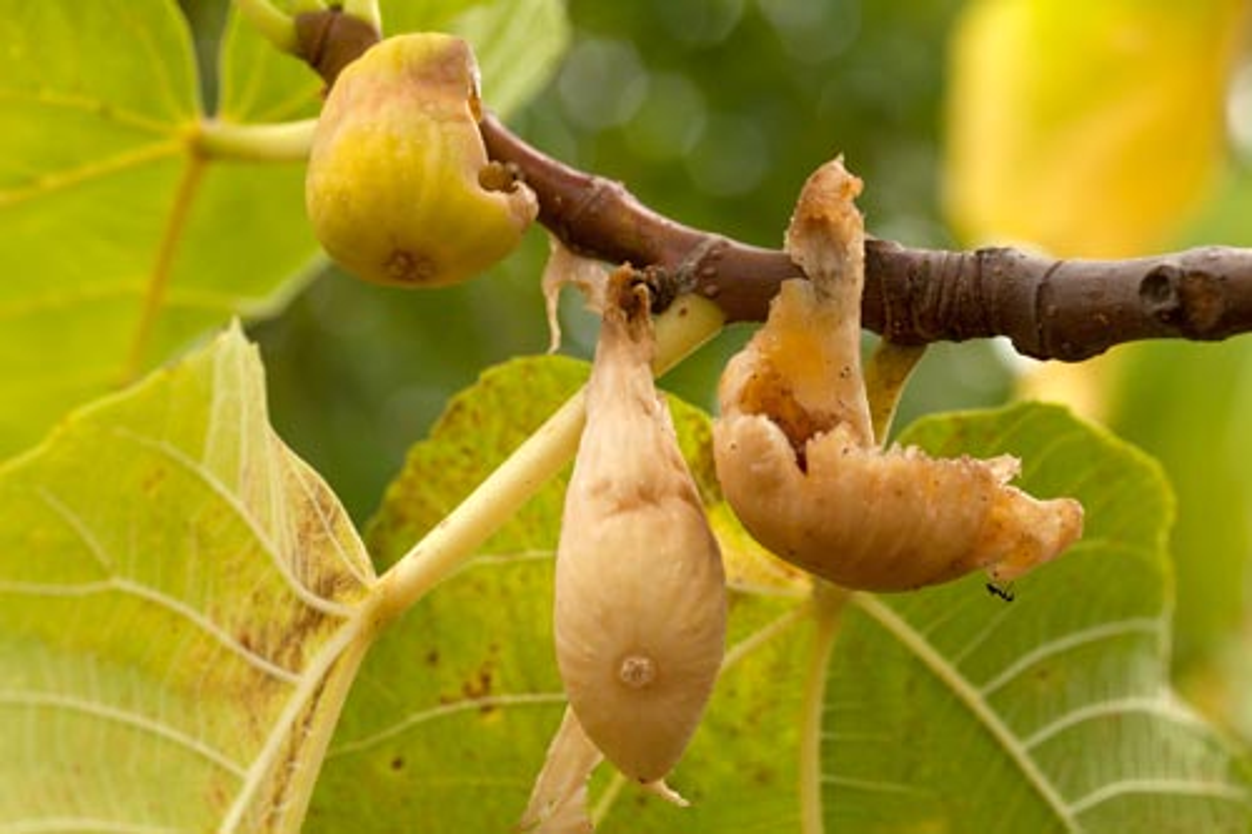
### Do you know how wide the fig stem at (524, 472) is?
About 0.7 centimetres

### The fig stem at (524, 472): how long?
About 7.8 centimetres

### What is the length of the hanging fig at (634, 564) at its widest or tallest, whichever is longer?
About 7.9 centimetres

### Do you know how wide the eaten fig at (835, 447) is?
About 6.0 centimetres

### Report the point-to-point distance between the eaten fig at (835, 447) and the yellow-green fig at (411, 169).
About 9.1 centimetres

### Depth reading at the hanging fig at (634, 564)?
About 52.9 centimetres

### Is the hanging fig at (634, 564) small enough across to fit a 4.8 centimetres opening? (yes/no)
Yes

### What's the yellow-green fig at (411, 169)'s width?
About 4.2 centimetres

